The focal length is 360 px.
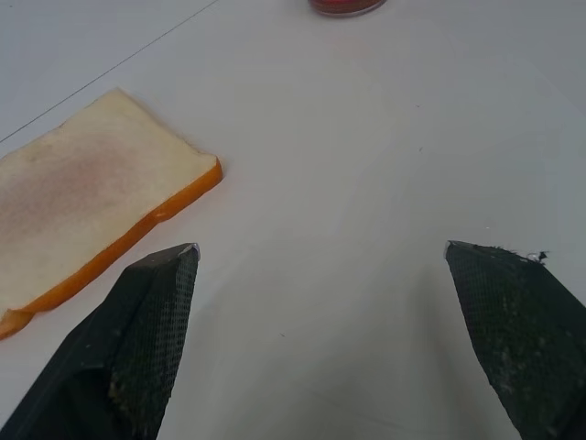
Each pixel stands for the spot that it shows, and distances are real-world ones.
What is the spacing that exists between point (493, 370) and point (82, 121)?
23.5cm

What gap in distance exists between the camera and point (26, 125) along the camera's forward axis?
0.24 m

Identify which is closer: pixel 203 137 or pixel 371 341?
pixel 371 341

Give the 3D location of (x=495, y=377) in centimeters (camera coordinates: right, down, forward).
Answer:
(4.4, 3.3, 7.8)

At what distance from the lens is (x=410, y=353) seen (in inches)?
4.47

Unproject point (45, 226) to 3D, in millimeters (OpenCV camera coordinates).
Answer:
(-120, 2, 174)

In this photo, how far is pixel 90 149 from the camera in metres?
0.20

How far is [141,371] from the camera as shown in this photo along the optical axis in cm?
6.6

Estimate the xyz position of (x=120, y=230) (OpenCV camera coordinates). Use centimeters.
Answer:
(-7.7, 0.3, 16.2)

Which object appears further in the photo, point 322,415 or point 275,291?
point 275,291

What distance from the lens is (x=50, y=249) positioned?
16.6 centimetres

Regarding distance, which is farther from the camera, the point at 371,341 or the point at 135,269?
the point at 371,341

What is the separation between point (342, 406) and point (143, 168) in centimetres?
14.3

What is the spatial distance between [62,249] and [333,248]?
124 millimetres

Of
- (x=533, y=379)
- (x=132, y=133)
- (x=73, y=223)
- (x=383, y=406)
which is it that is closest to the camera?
(x=533, y=379)

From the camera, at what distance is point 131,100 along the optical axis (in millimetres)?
216

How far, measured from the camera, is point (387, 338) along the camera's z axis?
0.12 m

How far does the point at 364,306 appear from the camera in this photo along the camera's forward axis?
0.13 m

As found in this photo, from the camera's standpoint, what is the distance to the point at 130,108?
0.21 m

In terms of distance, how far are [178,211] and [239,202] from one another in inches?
1.18

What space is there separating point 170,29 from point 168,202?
0.18m

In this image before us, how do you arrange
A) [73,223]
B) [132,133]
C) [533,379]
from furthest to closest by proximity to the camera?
[132,133] > [73,223] > [533,379]

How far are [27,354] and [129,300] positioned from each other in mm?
114
